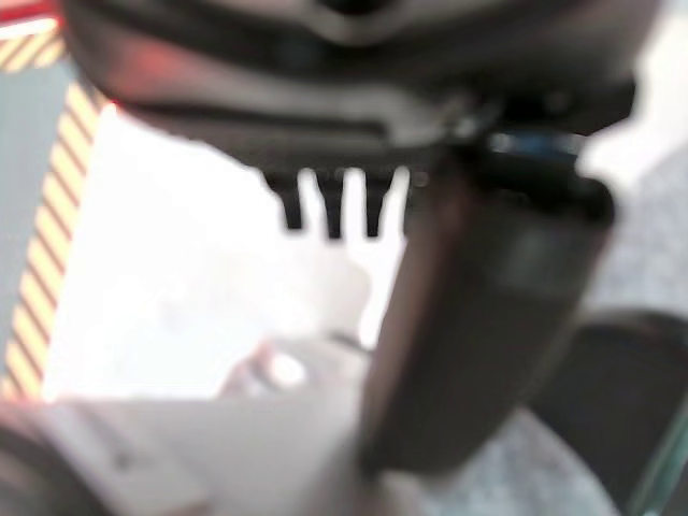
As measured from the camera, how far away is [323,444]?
0.115m

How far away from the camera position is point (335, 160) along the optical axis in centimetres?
6.5

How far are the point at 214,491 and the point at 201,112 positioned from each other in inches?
3.44

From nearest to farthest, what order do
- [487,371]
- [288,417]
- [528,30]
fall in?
[528,30] → [487,371] → [288,417]

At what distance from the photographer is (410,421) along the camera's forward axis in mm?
77

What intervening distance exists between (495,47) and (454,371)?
2.06 inches

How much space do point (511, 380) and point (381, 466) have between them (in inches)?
2.59

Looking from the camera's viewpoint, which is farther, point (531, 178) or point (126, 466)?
point (126, 466)

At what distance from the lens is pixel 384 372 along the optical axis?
81 mm

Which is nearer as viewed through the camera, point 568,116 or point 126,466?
point 568,116

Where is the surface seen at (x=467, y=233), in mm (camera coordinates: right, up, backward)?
(16, 6, -49)

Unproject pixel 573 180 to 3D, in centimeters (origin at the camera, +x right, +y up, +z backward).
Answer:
(3.2, 1.3, -4.8)

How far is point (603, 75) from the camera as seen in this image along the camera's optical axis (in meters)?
0.040

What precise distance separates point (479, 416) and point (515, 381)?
14mm

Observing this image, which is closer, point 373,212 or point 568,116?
point 568,116

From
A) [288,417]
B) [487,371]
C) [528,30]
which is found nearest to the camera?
[528,30]

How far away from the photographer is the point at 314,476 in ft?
0.332

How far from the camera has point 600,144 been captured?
1.426 ft

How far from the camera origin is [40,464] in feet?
0.234

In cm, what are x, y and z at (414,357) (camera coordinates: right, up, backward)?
(1.1, -1.8, -6.7)

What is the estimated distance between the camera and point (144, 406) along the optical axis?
97 mm

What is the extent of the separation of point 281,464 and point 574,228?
101mm
